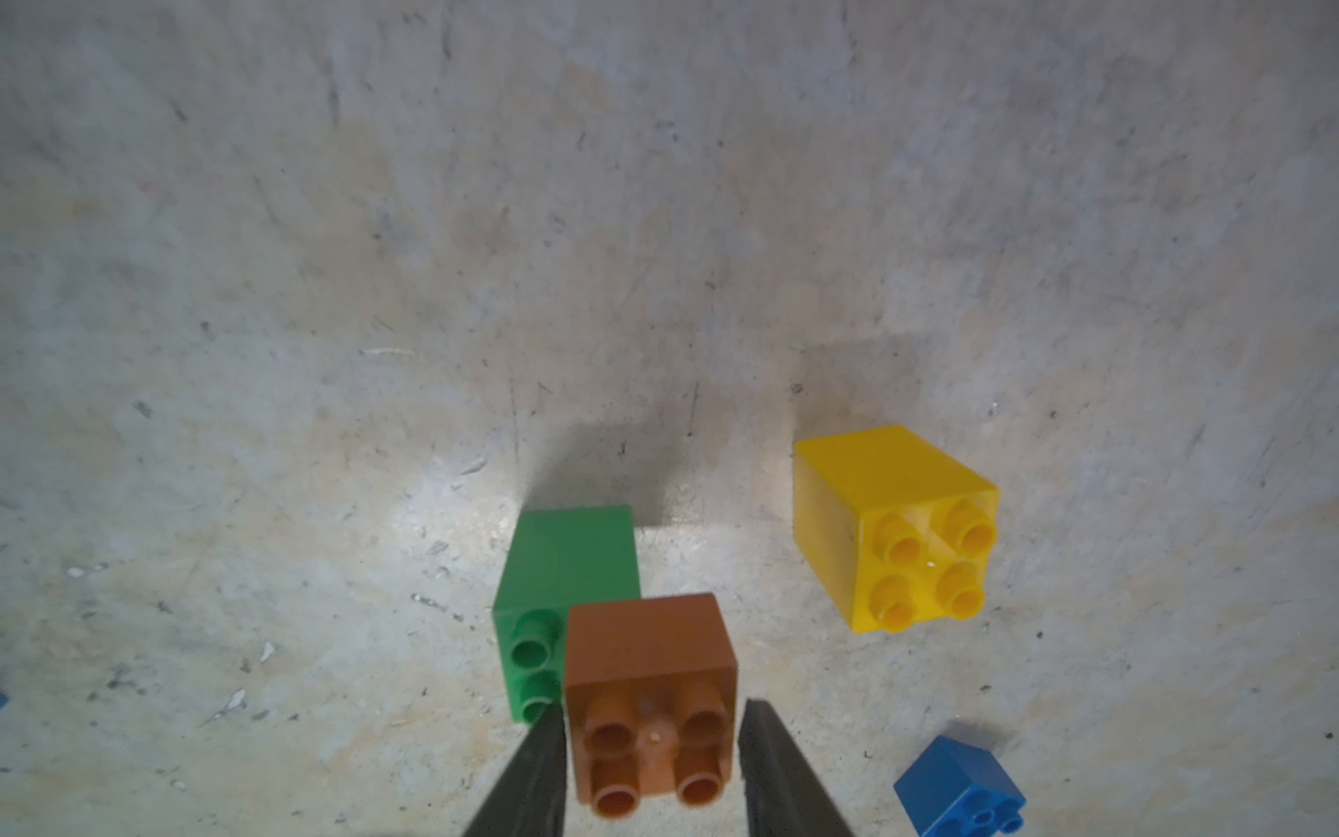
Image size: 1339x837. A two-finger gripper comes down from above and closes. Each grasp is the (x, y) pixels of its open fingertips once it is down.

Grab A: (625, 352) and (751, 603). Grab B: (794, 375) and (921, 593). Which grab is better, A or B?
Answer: B

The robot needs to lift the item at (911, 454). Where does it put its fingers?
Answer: [[740, 562], [994, 456]]

